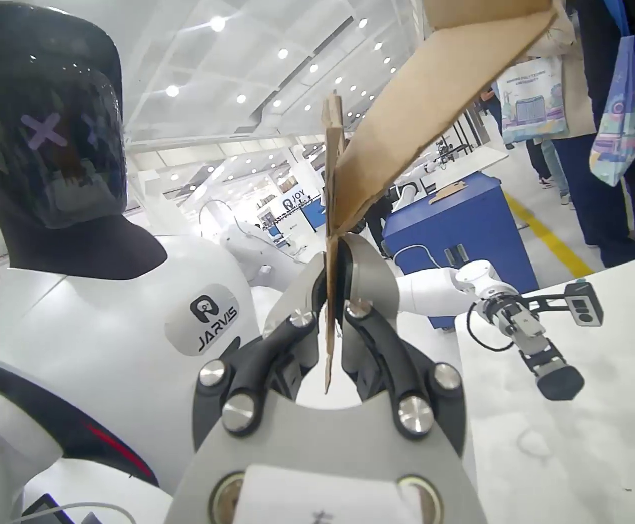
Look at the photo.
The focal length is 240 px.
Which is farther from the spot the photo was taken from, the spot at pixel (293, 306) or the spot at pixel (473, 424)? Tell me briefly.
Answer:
The spot at pixel (473, 424) is more distant.
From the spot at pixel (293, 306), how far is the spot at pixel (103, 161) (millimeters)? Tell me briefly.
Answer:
Straight line: 299 mm.
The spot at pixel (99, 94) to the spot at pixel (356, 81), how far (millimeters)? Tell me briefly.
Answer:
~6897 mm
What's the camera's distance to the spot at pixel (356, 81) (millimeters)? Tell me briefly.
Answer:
Approximately 5509 mm.
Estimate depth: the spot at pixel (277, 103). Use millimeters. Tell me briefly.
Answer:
I'd say 5419 mm.
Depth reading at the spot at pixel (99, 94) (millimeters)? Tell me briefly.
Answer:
222 mm, roughly.
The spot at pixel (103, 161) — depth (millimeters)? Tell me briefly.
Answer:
248 mm or so.
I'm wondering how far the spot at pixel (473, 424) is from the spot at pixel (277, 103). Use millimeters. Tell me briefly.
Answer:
It comes to 6525 mm.
